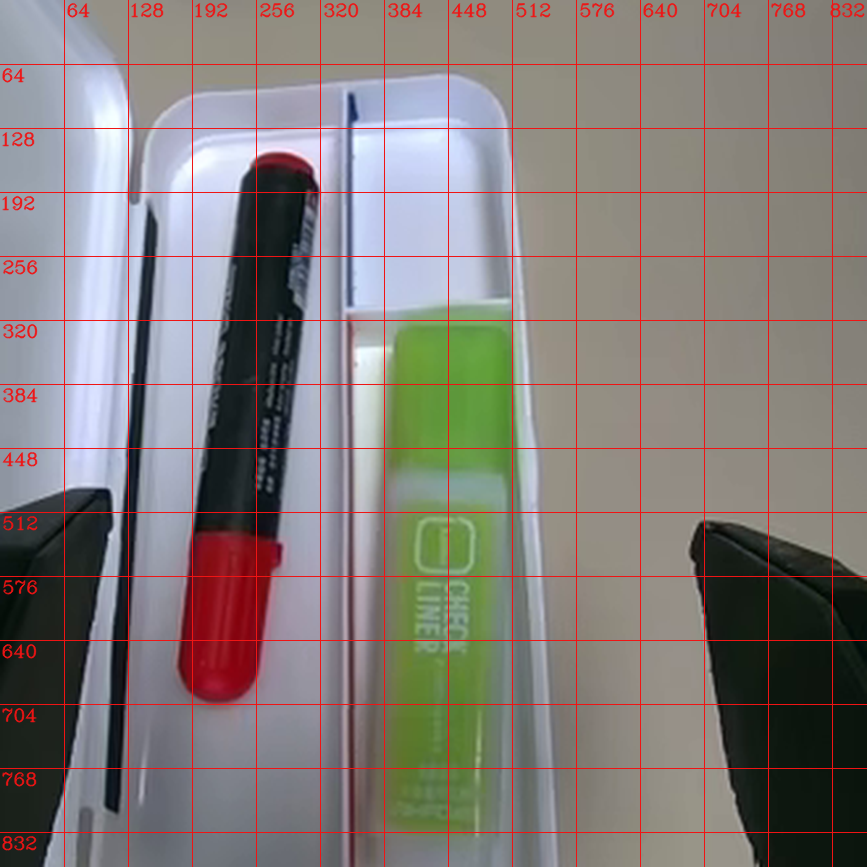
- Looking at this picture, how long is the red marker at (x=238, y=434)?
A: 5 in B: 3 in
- A
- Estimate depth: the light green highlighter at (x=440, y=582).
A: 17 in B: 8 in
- B
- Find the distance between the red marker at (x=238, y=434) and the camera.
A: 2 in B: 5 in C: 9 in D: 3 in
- C
